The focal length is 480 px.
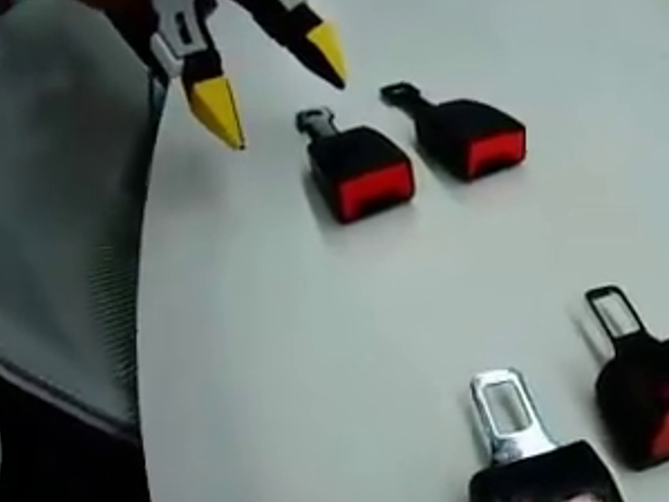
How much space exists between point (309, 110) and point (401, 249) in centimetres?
17.9

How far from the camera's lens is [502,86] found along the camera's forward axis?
0.400 meters

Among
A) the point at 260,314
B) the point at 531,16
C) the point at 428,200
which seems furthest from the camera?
the point at 531,16

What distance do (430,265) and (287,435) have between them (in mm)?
116

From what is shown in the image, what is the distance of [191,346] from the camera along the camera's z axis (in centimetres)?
23.8

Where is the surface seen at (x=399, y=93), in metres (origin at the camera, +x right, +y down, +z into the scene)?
(0.048, -0.136, 0.392)

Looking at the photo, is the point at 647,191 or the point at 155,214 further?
the point at 155,214

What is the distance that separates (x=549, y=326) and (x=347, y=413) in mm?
104

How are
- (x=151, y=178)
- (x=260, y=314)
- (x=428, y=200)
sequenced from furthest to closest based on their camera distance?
(x=151, y=178), (x=428, y=200), (x=260, y=314)

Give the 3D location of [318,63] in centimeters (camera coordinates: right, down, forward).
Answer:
(-1.7, -12.3, 30.1)

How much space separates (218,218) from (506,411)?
8.70 inches

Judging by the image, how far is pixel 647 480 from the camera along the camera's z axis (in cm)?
14.0

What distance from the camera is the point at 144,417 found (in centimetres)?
21.0

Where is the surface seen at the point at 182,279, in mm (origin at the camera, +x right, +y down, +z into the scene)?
(-93, 14, 277)

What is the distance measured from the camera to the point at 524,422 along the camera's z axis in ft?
0.549

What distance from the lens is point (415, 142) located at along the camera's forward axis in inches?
13.50

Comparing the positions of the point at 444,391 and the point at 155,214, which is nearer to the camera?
the point at 444,391

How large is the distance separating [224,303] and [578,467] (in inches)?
7.58

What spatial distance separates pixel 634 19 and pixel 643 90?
0.949 feet

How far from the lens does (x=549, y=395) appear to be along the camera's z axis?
0.590 ft

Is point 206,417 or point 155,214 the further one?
point 155,214

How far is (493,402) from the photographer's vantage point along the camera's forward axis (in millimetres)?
178

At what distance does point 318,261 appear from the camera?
266 millimetres
